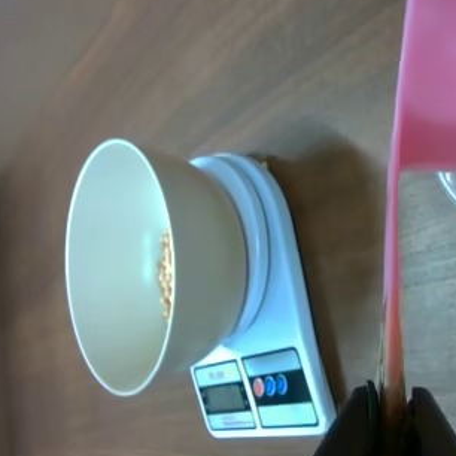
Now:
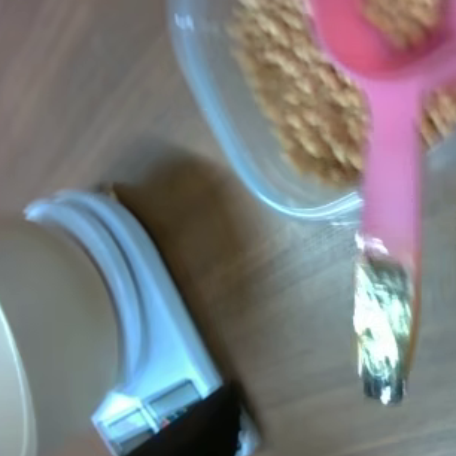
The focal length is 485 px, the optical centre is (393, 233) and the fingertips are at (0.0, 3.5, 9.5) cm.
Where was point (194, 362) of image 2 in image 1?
[302, 333]
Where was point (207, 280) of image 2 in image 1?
[332, 261]
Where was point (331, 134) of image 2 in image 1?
out of view
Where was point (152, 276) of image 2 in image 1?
[284, 243]
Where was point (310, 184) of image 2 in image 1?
out of view
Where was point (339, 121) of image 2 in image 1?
out of view
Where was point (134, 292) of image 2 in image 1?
[267, 253]
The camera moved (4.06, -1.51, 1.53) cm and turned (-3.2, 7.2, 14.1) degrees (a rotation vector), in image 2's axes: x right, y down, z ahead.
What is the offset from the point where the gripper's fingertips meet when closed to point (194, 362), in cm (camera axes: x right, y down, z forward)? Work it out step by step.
In image 1: (302, 333)
Lens distortion: small
Corrected for the turn = (302, 333) rotated by (3.2, -7.2, -14.1) degrees = (264, 335)
Disparity in x = 264 - 194 = 70 px
Pixels from centre = 264 - 393 = -129 px
Depth = (focal length * move right - pixels from centre * move ahead) / disparity = (485 * 4.06 - (-129) * 1.53) / 70 = (1969.1 - (-197.37)) / 70 = 2166.47 / 70 = 30.9 cm
Right of the camera: about -12.8 cm
Down from the camera: about 8.4 cm
From the fingertips = (right, down, depth) - fingertips = (-12.8, 8.4, 30.9) - (0.0, 3.5, 9.5) = (-12.8, 4.9, 21.4) cm
If I closed now, would that point be between the fingertips? no
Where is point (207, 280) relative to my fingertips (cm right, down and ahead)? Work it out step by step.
In image 1: (332, 261)
Lens distortion: small
Corrected for the turn = (332, 261) rotated by (3.2, -7.2, -14.1) degrees = (275, 256)
Disparity in x = 275 - 207 = 68 px
Pixels from centre = 275 - 393 = -118 px
Depth = (focal length * move right - pixels from centre * move ahead) / disparity = (485 * 4.06 - (-118) * 1.53) / 68 = (1969.1 - (-180.54)) / 68 = 2149.64 / 68 = 31.6 cm
Right of the camera = (x - centre x) * depth / focal length = (207 - 393) * 31.6 / 485 = -12.1 cm
Down from the camera = (y - centre y) * depth / focal length = (280 - 233) * 31.6 / 485 = 3.1 cm
From the fingertips = (right, down, depth) - fingertips = (-12.1, 3.1, 31.6) - (0.0, 3.5, 9.5) = (-12.1, -0.4, 22.1) cm
If I closed now, would that point be between the fingertips? no
